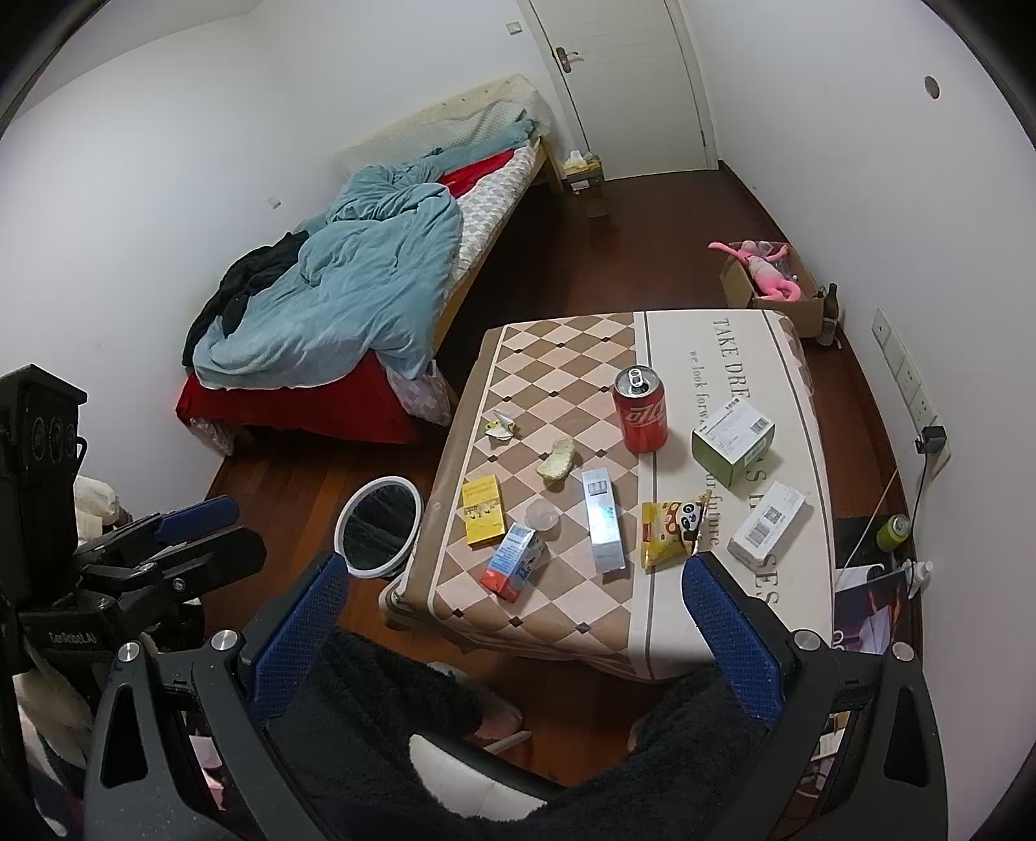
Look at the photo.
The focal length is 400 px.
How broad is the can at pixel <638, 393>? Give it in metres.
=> 0.059
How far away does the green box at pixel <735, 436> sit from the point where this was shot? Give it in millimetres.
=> 427
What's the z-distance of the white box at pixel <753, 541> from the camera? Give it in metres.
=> 0.371
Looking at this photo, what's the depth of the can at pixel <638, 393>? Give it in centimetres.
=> 45.0
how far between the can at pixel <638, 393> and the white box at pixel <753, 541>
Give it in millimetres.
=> 217
